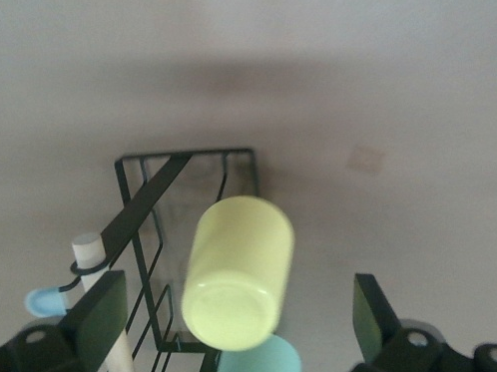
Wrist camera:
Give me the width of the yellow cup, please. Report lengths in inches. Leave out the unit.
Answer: 2.3
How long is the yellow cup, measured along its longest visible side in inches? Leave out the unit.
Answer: 3.6
